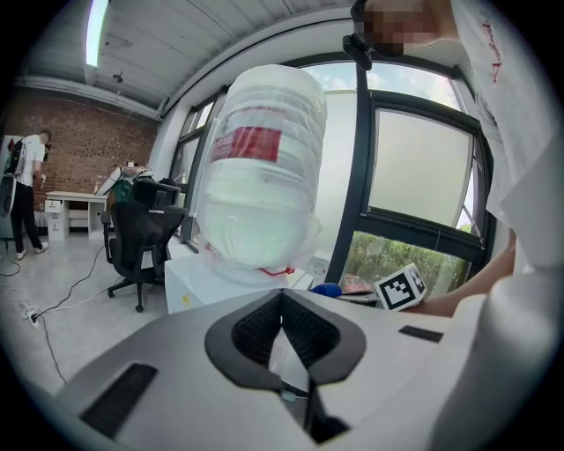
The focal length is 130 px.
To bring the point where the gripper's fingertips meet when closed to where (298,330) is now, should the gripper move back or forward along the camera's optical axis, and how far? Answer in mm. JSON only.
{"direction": "back", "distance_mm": 30}

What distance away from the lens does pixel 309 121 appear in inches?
8.00

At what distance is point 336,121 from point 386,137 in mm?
344

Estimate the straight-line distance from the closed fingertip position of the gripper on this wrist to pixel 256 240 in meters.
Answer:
0.119

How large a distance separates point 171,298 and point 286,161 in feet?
1.276

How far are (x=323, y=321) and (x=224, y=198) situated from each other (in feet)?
0.681

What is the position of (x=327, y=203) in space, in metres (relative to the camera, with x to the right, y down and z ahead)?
(0.275, -0.131, 0.781)

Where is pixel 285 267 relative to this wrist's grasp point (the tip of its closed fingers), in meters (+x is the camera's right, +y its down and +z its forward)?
(-0.002, 0.033, 0.157)

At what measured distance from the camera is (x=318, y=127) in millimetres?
224

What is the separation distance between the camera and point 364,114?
56.9 cm

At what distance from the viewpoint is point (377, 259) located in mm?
687

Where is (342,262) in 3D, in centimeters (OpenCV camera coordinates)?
(31.1, 19.1, 64.2)

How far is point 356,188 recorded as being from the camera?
0.609m

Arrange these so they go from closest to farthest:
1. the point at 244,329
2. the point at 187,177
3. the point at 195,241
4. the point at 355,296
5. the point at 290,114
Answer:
1. the point at 244,329
2. the point at 290,114
3. the point at 355,296
4. the point at 195,241
5. the point at 187,177

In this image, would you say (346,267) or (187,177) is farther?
(187,177)

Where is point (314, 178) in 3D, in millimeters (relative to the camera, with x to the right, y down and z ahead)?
(61, -90, 241)

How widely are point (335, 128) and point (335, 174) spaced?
344 mm

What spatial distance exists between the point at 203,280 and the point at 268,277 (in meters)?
0.131

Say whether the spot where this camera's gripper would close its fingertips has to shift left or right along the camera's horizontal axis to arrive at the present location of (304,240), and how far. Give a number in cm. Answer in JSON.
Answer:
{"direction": "right", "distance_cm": 3.4}

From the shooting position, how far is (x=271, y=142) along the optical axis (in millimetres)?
187

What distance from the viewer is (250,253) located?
8.76 inches

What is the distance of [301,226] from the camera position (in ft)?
0.772

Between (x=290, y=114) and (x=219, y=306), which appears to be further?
(x=290, y=114)

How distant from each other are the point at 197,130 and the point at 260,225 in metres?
2.219

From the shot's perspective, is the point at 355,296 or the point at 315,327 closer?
the point at 315,327

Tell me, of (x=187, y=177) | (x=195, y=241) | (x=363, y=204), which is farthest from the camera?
(x=187, y=177)

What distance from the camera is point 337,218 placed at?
75.1cm
